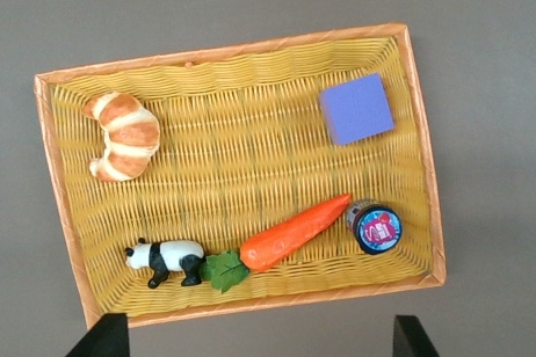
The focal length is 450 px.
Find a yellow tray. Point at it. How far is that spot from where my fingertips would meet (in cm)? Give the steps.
Where the fingertips would meet: pixel (260, 341), depth ≈ 16.4 cm
Yellow tray: pixel (252, 155), depth ≈ 53.2 cm
Forward = object depth - fingertip depth = 53.2 - 16.4 = 36.8 cm
Right of the fingertips ≈ -3.3 cm
Down from the fingertips ≈ -8.1 cm
Distance = sqrt(forward^2 + right^2 + down^2) = sqrt(36.8^2 + (-3.3)^2 + (-8.1)^2) = 37.8 cm
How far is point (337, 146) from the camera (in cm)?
52.8
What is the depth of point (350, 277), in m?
0.507
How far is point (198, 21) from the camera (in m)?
0.525
